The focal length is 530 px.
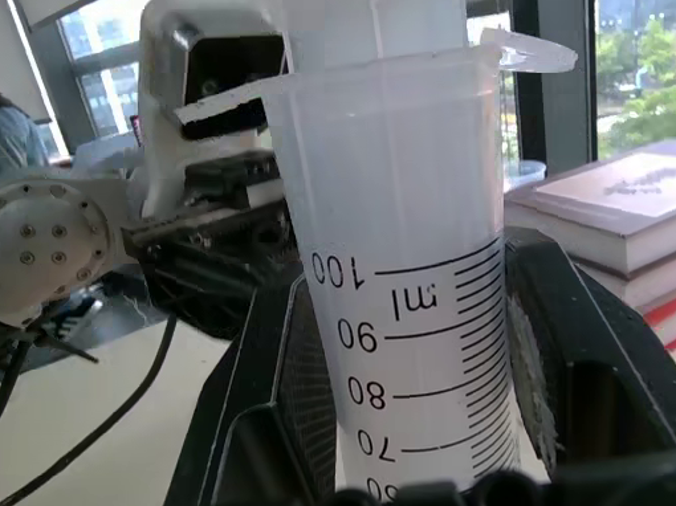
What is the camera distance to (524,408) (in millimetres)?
82

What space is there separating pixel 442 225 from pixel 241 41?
111mm

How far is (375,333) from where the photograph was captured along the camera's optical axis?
0.253ft

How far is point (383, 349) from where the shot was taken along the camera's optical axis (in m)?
0.08

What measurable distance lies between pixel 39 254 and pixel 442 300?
0.20m

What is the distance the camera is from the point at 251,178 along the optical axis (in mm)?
161

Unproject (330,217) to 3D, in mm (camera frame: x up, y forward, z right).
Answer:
(5, 74, -1)

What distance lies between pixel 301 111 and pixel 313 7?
0.048 ft

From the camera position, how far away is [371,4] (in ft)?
0.23

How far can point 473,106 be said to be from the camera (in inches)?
2.78

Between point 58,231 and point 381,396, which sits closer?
point 381,396

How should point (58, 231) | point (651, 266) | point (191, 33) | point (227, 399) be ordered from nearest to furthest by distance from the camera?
1. point (227, 399)
2. point (191, 33)
3. point (58, 231)
4. point (651, 266)

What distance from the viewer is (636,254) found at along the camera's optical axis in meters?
0.38

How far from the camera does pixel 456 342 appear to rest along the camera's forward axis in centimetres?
7.7

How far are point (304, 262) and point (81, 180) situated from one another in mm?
182

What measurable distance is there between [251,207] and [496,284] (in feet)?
0.32

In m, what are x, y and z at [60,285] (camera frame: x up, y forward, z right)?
(-0.014, 0.233, -0.122)

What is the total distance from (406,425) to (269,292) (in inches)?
1.20

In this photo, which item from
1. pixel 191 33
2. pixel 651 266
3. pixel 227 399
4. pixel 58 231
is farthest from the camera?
pixel 651 266

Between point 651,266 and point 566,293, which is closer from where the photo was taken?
point 566,293

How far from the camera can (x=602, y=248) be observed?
0.37 metres

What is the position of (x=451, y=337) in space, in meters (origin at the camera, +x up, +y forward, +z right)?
(-0.012, 0.077, 0.017)
